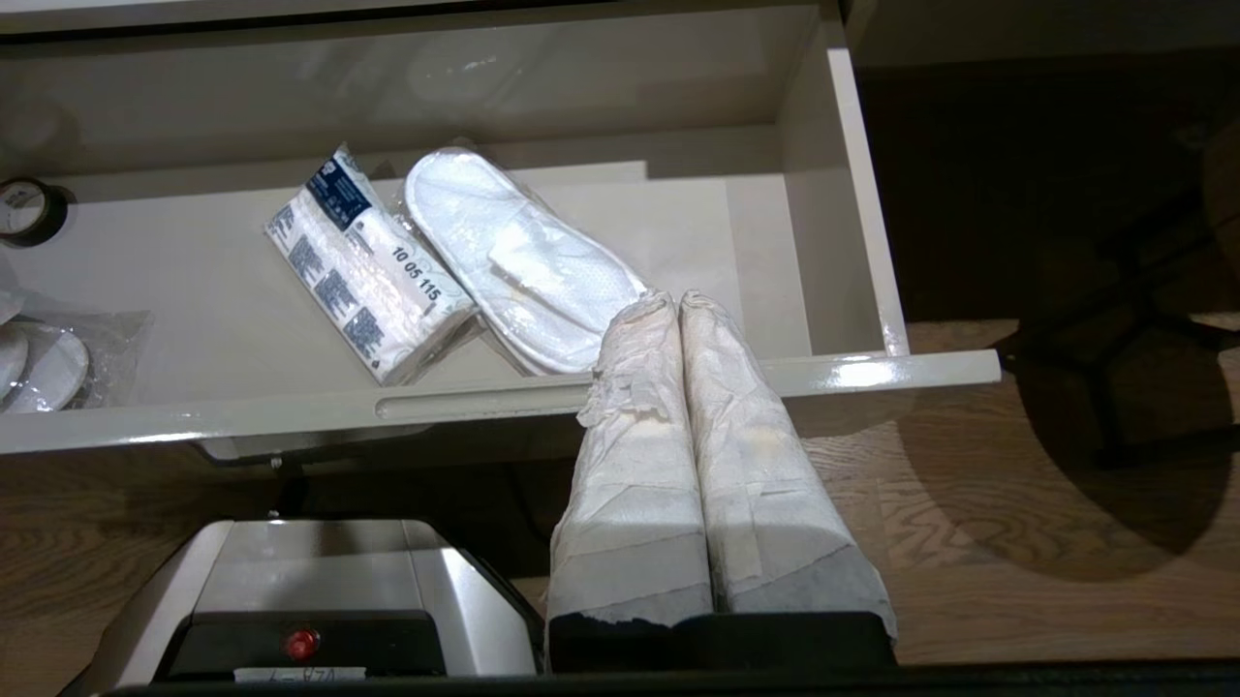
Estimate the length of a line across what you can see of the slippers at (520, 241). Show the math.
Physical size ≈ 9.8 cm
Opposite edges: (475, 302), (547, 206)
Size in pixels = sqrt((547 - 475)^2 + (302 - 206)^2) = 120 px
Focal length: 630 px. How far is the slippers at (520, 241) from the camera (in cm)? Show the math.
Distance = focal length * physical size / size in pixels = 630 * 9.8 / 120 = 51.5 cm
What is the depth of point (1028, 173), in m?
1.011
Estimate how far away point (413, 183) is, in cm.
53.4
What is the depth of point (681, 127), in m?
0.581
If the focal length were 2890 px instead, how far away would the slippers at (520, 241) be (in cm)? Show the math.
Distance = focal length * physical size / size in pixels = 2890 * 9.8 / 120 = 236.0 cm
